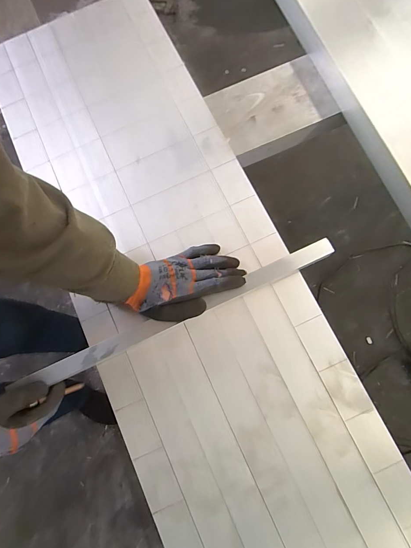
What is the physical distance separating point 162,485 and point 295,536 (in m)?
0.192

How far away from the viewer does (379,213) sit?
124.8cm

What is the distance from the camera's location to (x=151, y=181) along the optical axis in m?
0.548

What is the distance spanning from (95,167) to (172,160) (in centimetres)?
13.6

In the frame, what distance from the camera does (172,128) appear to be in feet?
1.866

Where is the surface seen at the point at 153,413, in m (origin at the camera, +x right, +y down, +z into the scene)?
(-0.079, 0.211, 0.449)

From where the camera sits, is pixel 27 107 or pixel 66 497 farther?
pixel 66 497

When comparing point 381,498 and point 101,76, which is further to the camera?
point 101,76

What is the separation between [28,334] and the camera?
724 millimetres

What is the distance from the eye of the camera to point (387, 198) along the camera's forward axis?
1249 mm

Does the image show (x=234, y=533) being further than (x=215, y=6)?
No

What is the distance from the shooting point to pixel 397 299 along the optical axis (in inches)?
45.89

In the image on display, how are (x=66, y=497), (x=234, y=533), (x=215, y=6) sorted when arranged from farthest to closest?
(x=215, y=6)
(x=66, y=497)
(x=234, y=533)

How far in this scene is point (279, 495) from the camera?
41.5 centimetres

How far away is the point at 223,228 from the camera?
1.714ft

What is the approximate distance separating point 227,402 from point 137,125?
0.501 metres

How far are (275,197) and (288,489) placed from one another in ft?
3.393

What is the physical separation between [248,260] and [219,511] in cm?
36.6

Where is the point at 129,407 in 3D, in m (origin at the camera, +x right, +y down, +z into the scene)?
(-0.114, 0.201, 0.448)

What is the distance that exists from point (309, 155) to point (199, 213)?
88.7 centimetres

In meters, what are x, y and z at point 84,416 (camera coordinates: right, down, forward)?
(-0.434, 0.515, 1.065)

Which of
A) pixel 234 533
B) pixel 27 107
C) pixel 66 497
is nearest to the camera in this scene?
pixel 234 533

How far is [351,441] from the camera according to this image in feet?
1.417
